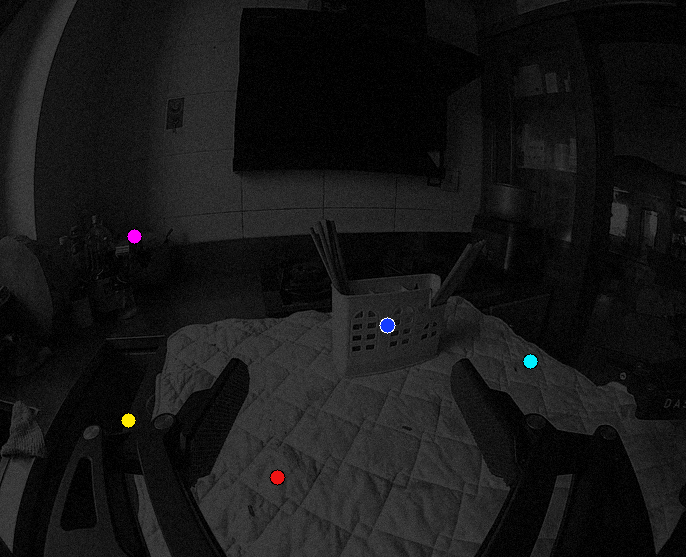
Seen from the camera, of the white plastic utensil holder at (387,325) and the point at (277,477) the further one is the white plastic utensil holder at (387,325).
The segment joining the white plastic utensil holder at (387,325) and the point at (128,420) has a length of 44.0 centimeters.
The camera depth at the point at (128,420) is 30.5 centimeters.
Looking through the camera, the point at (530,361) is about 46.3 centimeters away.
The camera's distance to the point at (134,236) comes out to 80.3 centimeters.
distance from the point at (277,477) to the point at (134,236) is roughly 92.7 centimeters
